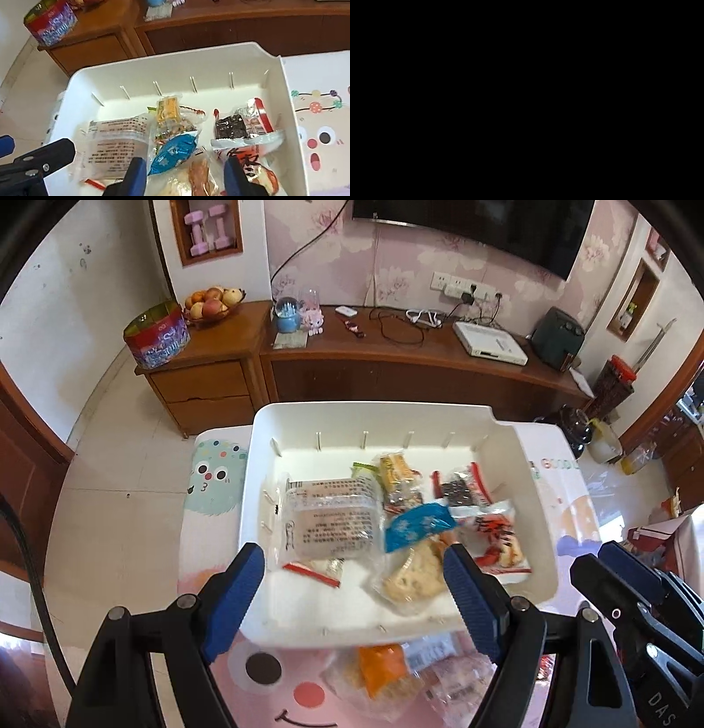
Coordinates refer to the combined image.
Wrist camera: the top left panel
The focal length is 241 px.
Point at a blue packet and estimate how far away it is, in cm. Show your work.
Pixel: (174, 149)
Edge pixels: (165, 142), (179, 163)
Apparent span = √((179 - 165)² + (163 - 142)²) = 25 px
True span ≈ 3.0 cm
Depth = focal length × true span / apparent span = 241 × 3.0 / 25 = 28.9 cm
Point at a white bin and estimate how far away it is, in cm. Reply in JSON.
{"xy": [292, 130], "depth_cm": 23.8}
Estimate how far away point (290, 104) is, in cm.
24.0
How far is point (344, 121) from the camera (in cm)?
29.4
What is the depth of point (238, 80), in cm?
35.9
